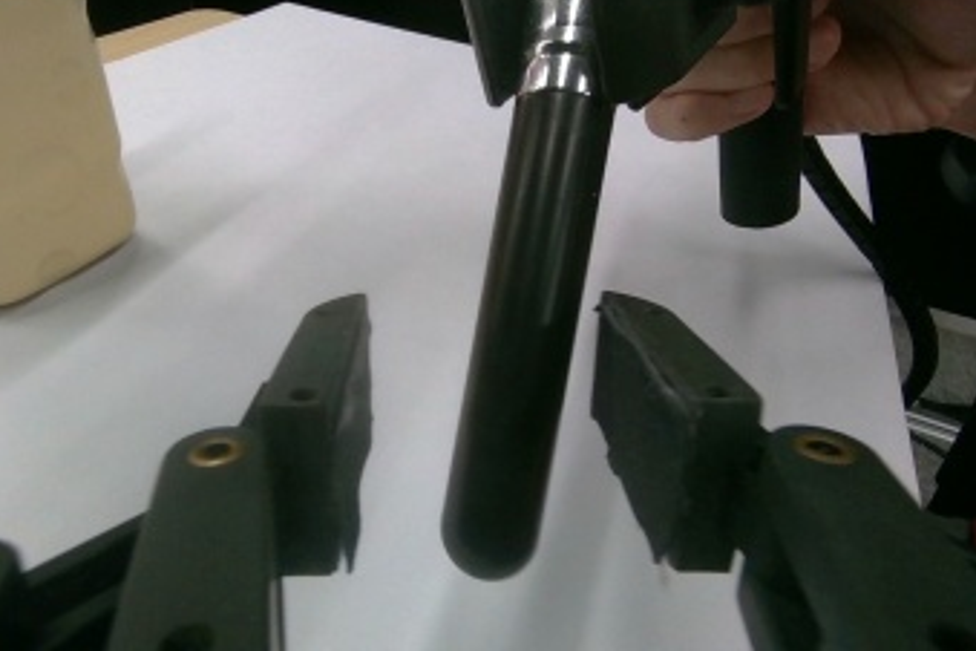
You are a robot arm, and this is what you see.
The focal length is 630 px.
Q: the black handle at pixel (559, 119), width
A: 1.5cm
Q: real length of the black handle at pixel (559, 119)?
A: 7.8cm
